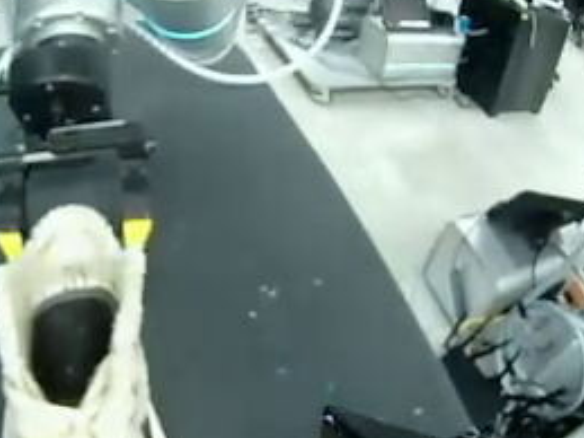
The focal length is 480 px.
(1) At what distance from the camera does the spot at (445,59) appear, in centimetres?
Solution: 203.8 centimetres
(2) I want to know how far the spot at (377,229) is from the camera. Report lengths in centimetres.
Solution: 147.2 centimetres
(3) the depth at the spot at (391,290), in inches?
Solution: 14.7 inches
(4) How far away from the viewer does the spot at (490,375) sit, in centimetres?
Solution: 102.7 centimetres
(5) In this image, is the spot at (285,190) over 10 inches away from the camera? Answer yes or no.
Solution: yes
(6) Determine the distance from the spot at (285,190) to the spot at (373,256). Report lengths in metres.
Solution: 0.103 metres
